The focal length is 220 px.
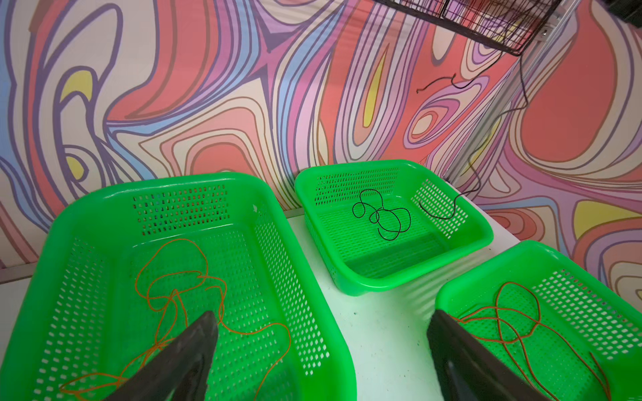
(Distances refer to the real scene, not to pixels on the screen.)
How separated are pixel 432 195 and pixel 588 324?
345mm

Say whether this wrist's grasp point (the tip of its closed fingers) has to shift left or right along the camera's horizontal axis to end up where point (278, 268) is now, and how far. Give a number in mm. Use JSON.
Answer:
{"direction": "left", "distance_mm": 68}

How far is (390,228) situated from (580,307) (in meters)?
0.36

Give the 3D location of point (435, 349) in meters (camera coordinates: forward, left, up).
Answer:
(0.089, -0.045, -0.057)

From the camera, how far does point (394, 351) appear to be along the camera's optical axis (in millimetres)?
341

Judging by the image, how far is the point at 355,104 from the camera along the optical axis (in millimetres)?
454

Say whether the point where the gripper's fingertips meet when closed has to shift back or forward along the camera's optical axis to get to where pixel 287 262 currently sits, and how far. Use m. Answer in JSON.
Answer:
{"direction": "forward", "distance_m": 0.227}

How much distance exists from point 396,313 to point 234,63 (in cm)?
44.6

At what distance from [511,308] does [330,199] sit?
1.310ft

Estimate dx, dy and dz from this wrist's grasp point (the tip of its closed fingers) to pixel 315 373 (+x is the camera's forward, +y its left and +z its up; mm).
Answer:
(168, 9, -143)

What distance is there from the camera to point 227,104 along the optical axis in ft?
1.12

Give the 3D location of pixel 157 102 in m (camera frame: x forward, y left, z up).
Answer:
(0.298, 0.221, 0.118)

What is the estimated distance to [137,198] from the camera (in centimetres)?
33.6

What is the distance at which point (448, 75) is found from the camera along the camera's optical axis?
20.78 inches

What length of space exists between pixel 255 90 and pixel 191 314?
1.049ft

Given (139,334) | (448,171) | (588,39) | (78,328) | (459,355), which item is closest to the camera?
(459,355)

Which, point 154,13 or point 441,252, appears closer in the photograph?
point 154,13

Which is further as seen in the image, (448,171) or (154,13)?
(448,171)

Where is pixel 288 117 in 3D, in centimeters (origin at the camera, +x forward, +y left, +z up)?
(40.1, 6.2, 13.2)

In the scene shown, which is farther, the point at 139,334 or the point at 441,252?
the point at 441,252

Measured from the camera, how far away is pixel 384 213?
56.1 cm

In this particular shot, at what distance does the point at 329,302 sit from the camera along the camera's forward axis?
37.2 centimetres

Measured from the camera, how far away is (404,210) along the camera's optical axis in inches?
23.23

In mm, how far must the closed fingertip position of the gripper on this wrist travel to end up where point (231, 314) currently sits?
285

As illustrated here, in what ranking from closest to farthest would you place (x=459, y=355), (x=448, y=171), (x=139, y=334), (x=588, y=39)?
(x=459, y=355), (x=139, y=334), (x=588, y=39), (x=448, y=171)

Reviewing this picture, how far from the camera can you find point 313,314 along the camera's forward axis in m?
0.27

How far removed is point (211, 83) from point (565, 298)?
72.2cm
